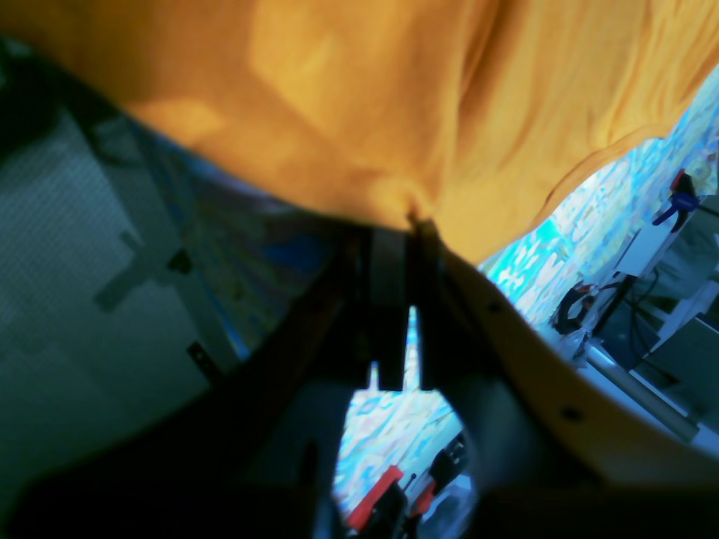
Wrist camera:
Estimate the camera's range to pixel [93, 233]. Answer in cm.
I'd say 86.6 centimetres.

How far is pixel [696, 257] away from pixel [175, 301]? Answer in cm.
It comes to 253.0 centimetres.

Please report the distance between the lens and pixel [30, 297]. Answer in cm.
I'd say 85.7 centimetres.

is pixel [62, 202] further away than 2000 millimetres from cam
Nope

